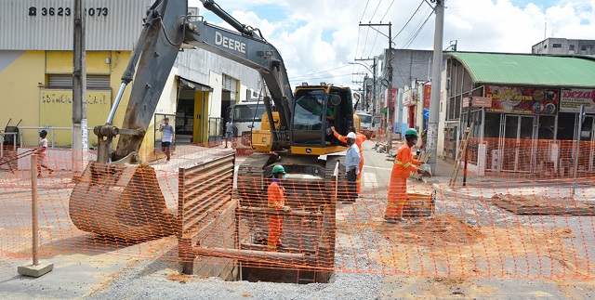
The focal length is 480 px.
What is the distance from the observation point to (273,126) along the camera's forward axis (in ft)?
37.1

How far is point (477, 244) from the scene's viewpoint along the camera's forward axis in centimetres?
722

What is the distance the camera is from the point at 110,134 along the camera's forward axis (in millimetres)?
6324

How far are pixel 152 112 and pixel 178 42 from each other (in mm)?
1263

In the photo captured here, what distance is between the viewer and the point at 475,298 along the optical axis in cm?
496

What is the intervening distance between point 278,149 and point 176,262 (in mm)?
5876

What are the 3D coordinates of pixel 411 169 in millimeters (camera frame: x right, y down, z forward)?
(2048, 351, 8547)

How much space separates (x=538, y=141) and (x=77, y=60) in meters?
14.8

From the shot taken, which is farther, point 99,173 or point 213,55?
point 213,55

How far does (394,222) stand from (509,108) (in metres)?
10.1

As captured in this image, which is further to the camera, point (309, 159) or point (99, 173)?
point (309, 159)

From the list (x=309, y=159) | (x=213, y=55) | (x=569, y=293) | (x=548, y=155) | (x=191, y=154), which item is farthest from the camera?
(x=213, y=55)

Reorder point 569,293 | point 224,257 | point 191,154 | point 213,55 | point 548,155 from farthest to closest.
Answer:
1. point 213,55
2. point 191,154
3. point 548,155
4. point 224,257
5. point 569,293

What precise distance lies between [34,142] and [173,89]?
566 cm

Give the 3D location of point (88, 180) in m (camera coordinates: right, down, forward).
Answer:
(-2.82, 0.41, 6.43)

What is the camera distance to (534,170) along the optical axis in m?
15.7

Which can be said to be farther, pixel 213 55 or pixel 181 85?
pixel 213 55

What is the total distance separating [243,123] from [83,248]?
63.9 ft

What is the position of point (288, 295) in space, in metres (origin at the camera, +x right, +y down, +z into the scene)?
(-0.09, 1.54, 5.01)

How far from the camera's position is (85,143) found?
44.0ft

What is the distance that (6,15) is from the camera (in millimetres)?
17719

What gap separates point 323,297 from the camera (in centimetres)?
495

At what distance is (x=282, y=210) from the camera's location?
23.7 ft
